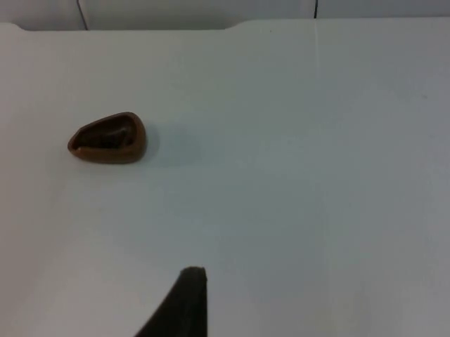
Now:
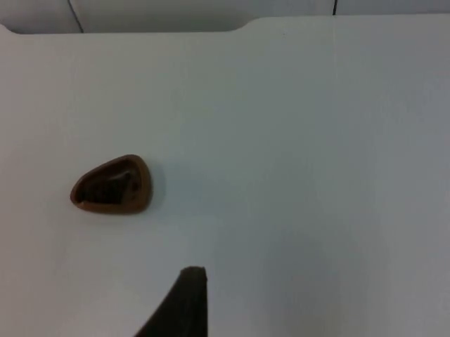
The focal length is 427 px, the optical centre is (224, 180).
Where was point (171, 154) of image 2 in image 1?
[166, 118]
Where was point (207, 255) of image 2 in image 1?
[198, 195]
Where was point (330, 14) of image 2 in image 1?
[312, 17]
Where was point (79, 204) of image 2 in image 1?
[76, 151]
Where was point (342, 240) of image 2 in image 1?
[326, 182]
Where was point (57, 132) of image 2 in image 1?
[59, 101]
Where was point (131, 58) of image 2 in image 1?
[132, 47]
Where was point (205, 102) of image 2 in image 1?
[199, 79]
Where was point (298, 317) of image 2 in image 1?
[285, 244]
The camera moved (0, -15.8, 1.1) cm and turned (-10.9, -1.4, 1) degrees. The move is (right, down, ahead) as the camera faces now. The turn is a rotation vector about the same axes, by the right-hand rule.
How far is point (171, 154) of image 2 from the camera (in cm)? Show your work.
In image 1: (166, 118)
Lens distortion: small
With the camera's turn undone = (166, 118) rotated by (10.9, 1.4, -1) degrees = (172, 33)
Parallax in y = 33 - 154 = -121 px
Pixels from centre = 33 - 180 = -147 px
Depth = (focal length × move down - pixels from centre × move ahead) / parallax = (427 × (-15.8) - (-147) × 1.1) / (-121) = (-6746.6 - (-161.7)) / (-121) = -6584.9 / (-121) = 54.4 cm
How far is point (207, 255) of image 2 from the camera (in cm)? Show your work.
In image 1: (198, 195)
Lens distortion: small
With the camera's turn undone = (198, 195) rotated by (10.9, 1.4, -1) degrees = (208, 114)
Parallax in y = 114 - 255 = -141 px
Pixels from centre = 114 - 180 = -66 px
Depth = (focal length × move down - pixels from centre × move ahead) / parallax = (427 × (-15.8) - (-66) × 1.1) / (-141) = (-6746.6 - (-72.6)) / (-141) = -6674 / (-141) = 47.3 cm
